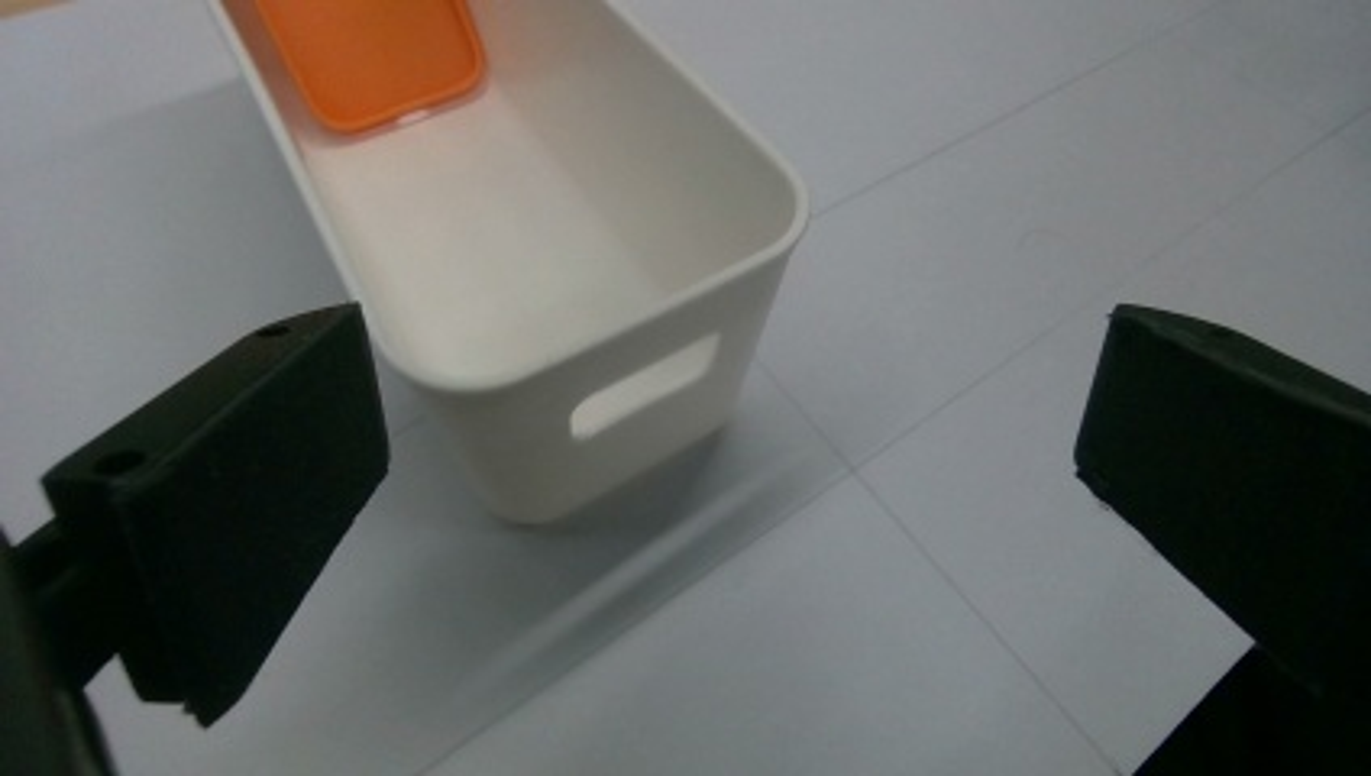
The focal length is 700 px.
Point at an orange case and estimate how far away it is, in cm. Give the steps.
Location: (383, 56)
Opposite edges: (289, 66), (483, 66)
Size in pixels = 483 - 289 = 194 px
Physical size ~ 7.5 cm
Distance = focal length * physical size / size in pixels = 700 * 7.5 / 194 = 27.1 cm
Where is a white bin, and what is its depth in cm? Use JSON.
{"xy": [564, 221], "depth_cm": 27.3}
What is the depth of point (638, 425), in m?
0.18
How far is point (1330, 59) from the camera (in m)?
0.36
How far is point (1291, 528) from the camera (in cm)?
6.6
